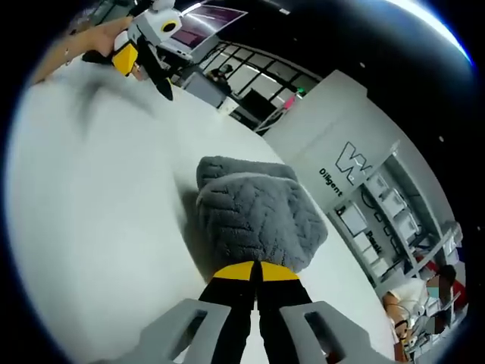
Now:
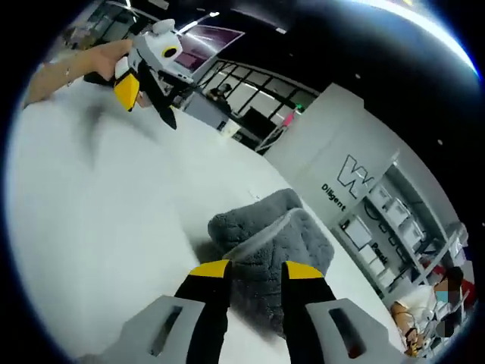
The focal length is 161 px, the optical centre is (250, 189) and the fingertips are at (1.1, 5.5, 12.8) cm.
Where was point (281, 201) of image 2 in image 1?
[274, 170]
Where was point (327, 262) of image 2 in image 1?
[317, 239]
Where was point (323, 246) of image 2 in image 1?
[314, 221]
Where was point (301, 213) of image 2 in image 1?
[293, 183]
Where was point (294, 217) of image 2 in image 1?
[284, 184]
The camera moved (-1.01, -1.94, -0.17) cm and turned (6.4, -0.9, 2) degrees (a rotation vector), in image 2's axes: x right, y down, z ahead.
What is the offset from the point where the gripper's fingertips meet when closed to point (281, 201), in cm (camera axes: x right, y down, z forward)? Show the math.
Same point in image 1: (274, 170)
Lens distortion: small
With the camera's turn undone = (274, 170) rotated by (-6.4, 0.9, -2) degrees = (276, 187)
Shift in y = 187 - 201 = -14 px
Pixels from centre = 187 - 189 = -2 px
Depth = (focal length * move down - pixels from centre * move ahead) / shift = (161 * (-1.94) - (-2) * (-0.17)) / (-14) = (-312.34 - 0.34) / (-14) = -312.68 / (-14) = 22.3 cm
Right of the camera = (x - centre x) * depth / focal length = (281 - 250) * 22.3 / 161 = 4.3 cm
Down from the camera = (y - centre y) * depth / focal length = (201 - 189) * 22.3 / 161 = 1.7 cm
Offset = (right, down, depth) - fingertips = (4.3, 1.7, 22.3) - (1.1, 5.5, 12.8) = (3.2, -3.8, 9.5) cm
Between the fingers? no
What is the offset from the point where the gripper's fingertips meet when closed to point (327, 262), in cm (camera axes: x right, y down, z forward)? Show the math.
Same point in image 1: (317, 239)
Lens distortion: too large to triangulate
Estimated depth ≈ 20.0 cm
Right of the camera ≈ 11.3 cm
Down from the camera ≈ 10.7 cm
Offset = (right, down, depth) - fingertips = (11.3, 10.7, 20.0) - (1.1, 5.5, 12.8) = (10.2, 5.2, 7.2) cm
Between the fingers? no
